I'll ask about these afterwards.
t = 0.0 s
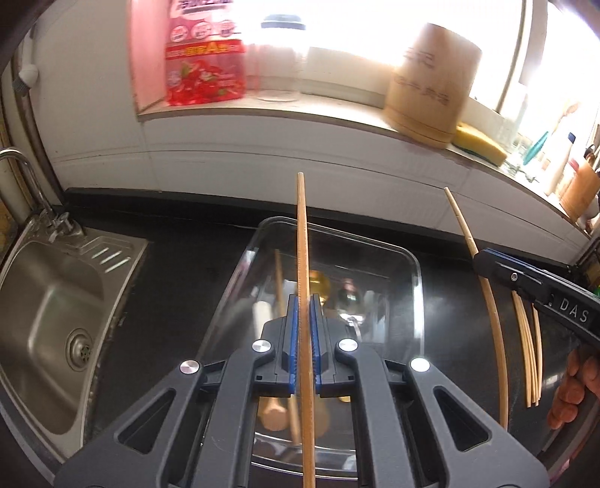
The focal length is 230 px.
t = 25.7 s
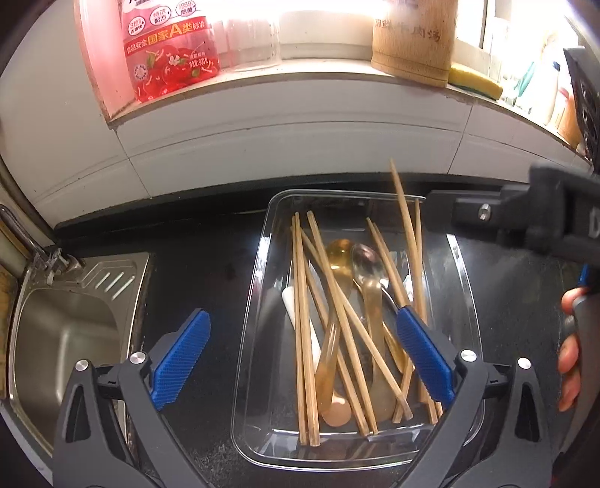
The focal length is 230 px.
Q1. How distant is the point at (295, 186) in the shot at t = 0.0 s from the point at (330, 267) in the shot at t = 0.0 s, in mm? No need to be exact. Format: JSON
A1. {"answer_mm": 117}

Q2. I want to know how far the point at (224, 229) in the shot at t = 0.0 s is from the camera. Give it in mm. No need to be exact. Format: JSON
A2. {"answer_mm": 330}

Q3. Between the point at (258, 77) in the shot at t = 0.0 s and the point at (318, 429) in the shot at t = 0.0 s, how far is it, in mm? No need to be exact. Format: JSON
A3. {"answer_mm": 403}

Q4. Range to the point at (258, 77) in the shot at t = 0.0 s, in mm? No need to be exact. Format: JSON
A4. {"answer_mm": 233}

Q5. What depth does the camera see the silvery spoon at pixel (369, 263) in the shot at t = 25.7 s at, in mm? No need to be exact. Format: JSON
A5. {"answer_mm": 234}

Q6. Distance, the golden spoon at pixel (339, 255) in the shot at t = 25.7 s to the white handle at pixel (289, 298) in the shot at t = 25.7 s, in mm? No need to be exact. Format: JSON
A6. {"answer_mm": 68}

